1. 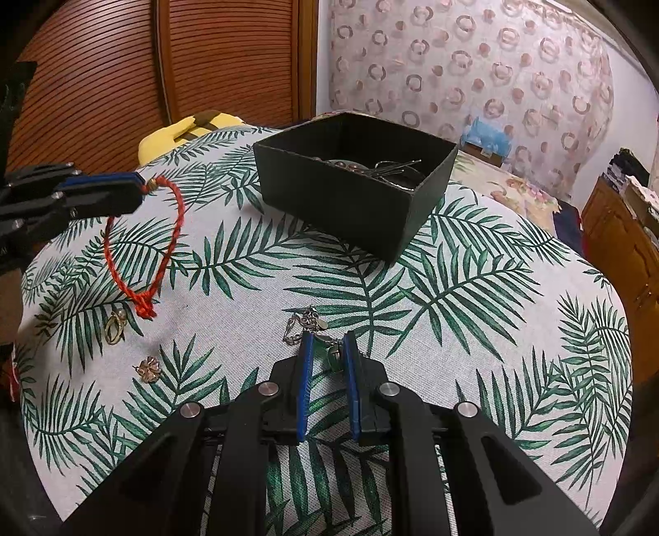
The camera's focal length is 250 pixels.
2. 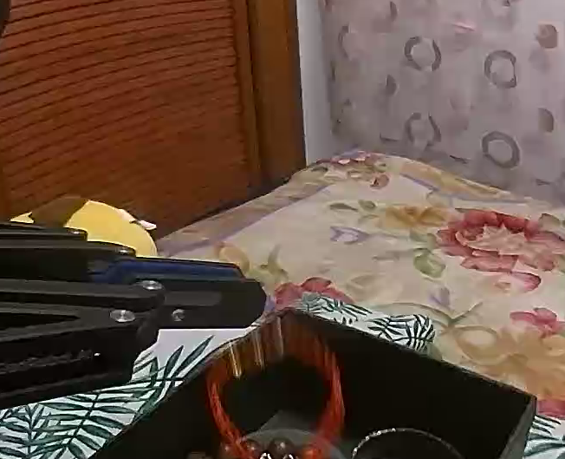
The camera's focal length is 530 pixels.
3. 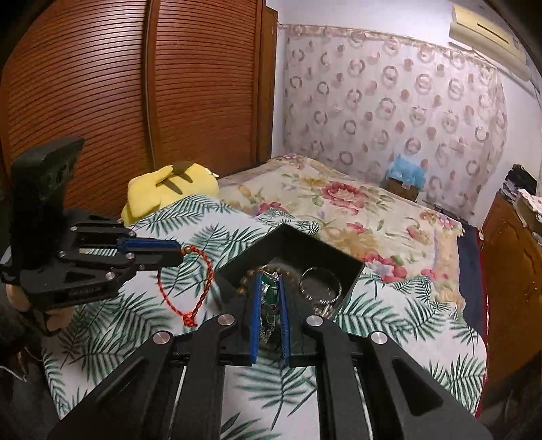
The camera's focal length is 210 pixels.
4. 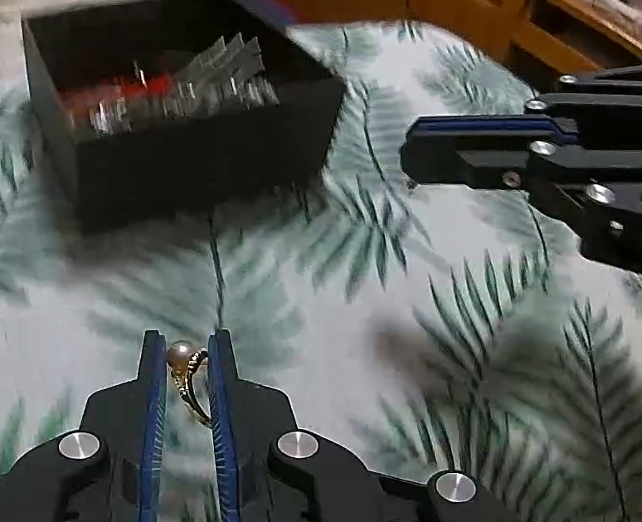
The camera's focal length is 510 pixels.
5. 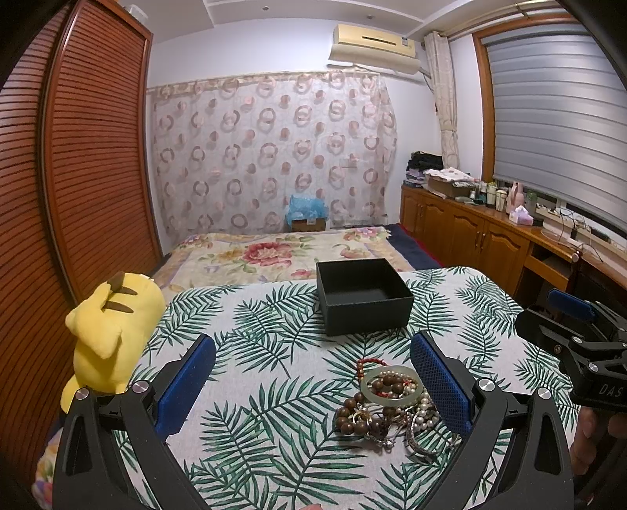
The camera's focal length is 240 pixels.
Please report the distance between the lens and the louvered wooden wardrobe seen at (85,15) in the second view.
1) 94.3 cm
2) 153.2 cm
1
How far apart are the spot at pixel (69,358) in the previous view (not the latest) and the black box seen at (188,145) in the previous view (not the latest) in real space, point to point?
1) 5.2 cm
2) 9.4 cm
2
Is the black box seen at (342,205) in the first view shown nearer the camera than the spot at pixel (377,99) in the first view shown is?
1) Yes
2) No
1
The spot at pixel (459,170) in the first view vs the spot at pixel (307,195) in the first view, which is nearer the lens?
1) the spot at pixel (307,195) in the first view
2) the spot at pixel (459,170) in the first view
1
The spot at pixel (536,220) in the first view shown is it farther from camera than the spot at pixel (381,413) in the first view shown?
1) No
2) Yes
2
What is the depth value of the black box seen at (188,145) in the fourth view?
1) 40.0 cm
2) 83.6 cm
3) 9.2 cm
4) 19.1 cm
4
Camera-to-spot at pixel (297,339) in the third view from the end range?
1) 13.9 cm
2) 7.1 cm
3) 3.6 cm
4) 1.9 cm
2
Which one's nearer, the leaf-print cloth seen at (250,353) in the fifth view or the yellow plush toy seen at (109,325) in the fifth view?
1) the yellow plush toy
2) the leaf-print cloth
2
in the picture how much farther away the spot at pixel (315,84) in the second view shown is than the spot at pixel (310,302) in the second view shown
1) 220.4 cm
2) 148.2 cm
2
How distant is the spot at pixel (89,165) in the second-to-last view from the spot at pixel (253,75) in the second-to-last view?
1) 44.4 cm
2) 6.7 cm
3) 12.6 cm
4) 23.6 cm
3
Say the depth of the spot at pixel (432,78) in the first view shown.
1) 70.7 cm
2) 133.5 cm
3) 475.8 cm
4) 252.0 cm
2
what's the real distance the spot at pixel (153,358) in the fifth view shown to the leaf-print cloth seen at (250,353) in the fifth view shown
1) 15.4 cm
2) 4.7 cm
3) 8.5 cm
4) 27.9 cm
1
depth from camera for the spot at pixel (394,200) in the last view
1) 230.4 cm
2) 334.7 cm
1
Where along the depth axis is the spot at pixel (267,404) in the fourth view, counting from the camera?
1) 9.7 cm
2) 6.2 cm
1
